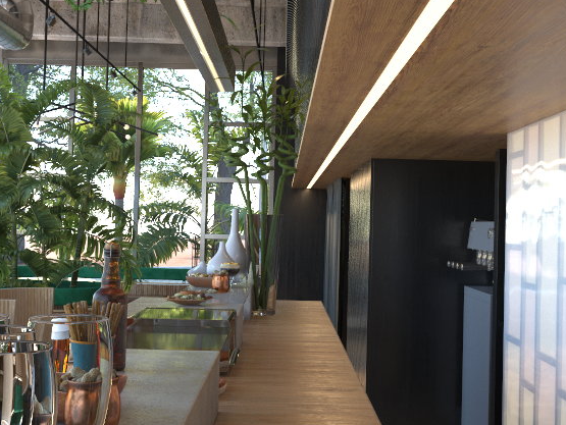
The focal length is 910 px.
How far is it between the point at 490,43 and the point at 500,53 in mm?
152

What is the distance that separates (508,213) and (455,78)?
180cm

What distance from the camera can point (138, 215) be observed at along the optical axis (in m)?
13.0

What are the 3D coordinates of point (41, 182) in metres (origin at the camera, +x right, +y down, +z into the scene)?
(-2.34, -0.29, 8.83)

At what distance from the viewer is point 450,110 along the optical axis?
3.85 metres

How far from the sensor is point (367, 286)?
22.1 feet

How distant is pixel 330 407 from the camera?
237cm

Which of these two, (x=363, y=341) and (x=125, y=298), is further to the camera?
(x=363, y=341)

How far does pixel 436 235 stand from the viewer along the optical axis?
6.71 metres

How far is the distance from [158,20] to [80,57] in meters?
1.50

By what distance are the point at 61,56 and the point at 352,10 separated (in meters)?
11.5

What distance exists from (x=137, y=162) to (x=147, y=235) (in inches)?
41.9

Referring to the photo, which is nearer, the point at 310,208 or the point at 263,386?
the point at 263,386

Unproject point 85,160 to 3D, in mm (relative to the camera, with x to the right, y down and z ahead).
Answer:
(-2065, -545, 9497)

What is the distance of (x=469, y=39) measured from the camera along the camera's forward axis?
93.7 inches

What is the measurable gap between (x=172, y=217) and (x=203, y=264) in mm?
8436

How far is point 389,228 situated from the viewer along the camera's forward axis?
6715 millimetres

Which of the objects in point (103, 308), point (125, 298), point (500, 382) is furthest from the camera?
point (500, 382)

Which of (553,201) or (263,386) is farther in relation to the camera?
(553,201)

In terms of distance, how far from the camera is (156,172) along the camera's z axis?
42.9 ft

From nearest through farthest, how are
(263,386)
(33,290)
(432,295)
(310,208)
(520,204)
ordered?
(263,386) → (520,204) → (33,290) → (432,295) → (310,208)

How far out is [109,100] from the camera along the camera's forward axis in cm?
961

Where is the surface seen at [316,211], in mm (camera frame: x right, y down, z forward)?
(479, -17, 12843)
